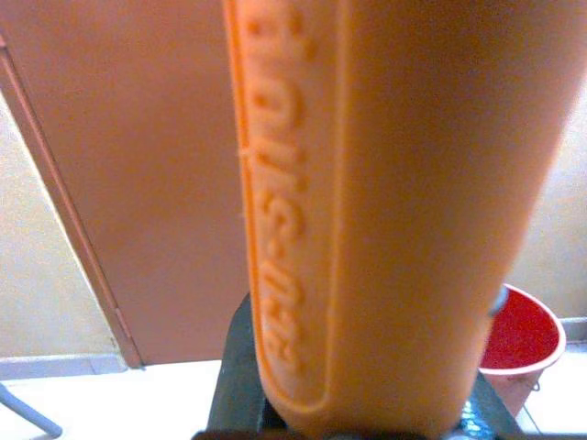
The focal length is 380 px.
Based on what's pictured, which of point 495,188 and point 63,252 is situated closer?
point 495,188

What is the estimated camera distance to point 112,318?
0.967 m

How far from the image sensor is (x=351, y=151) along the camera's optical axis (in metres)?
0.047

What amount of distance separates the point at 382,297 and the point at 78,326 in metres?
1.155

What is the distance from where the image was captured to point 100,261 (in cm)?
86.8

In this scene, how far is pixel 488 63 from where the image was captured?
0.040 metres

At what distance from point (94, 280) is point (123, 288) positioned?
6.8 cm

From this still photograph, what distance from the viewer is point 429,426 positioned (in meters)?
0.062

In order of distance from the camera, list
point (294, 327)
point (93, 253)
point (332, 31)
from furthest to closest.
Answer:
point (93, 253)
point (294, 327)
point (332, 31)

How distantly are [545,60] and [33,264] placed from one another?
106.8 centimetres

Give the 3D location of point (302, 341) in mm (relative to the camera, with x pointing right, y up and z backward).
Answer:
(1, -20, -63)

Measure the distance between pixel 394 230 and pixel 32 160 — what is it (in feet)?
2.890

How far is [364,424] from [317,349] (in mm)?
16

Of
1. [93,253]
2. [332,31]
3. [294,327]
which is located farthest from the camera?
[93,253]

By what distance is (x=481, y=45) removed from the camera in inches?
1.54

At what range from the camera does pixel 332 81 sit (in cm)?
4.4

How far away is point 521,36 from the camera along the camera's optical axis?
39 millimetres

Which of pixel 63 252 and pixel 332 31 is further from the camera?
pixel 63 252

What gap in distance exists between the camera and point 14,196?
2.582 feet

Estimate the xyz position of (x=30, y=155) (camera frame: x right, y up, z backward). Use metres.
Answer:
(-0.525, 0.131, -0.727)

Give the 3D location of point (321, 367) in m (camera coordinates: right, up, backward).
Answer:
(0.004, -0.024, -0.063)

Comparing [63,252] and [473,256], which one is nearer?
[473,256]
